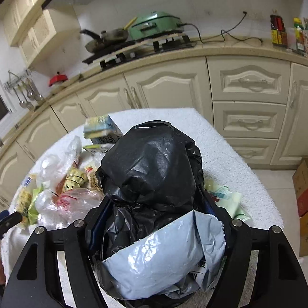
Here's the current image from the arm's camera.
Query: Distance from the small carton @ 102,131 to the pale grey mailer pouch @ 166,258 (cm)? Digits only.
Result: 18.7
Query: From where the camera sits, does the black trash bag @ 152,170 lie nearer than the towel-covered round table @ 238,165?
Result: Yes.
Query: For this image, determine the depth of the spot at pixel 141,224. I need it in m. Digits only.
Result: 0.081
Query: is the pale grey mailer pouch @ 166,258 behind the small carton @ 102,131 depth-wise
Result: No.
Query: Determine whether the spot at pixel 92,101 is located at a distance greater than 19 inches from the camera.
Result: Yes.
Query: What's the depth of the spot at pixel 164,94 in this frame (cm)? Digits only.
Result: 64.9
